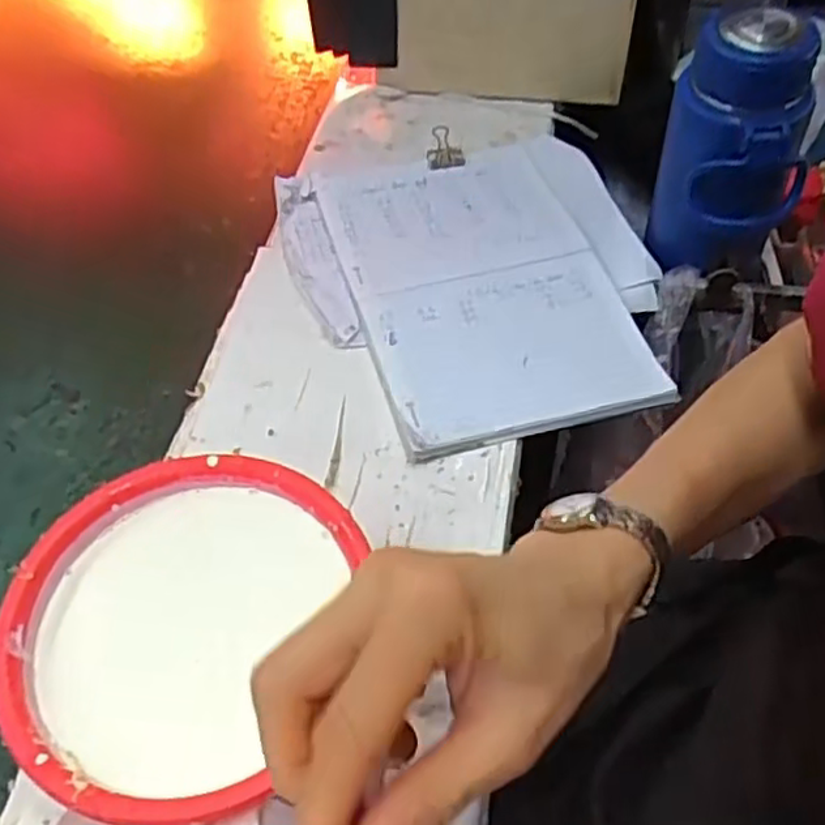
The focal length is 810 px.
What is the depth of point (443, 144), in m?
0.735
